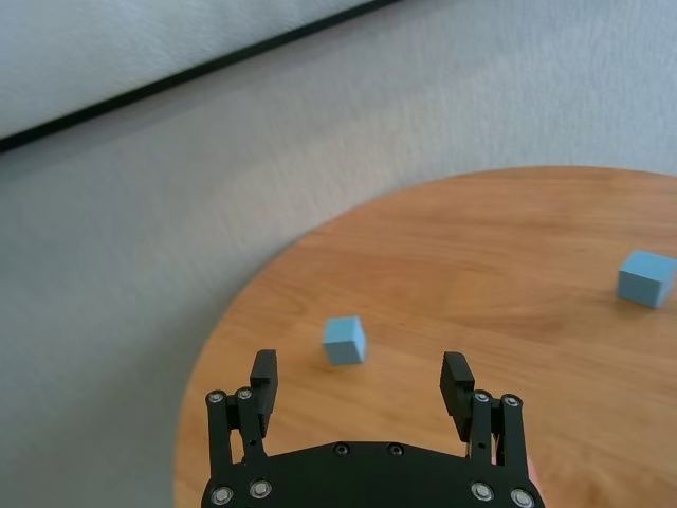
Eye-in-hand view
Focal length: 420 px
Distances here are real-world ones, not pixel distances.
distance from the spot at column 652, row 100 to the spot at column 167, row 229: 94.7cm.
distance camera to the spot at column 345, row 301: 45.0cm.
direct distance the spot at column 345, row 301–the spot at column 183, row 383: 31.2cm.
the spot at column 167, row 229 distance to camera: 50.8cm.
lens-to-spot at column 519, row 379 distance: 31.5cm.
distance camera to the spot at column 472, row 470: 10.2cm.
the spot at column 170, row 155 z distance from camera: 47.6cm.
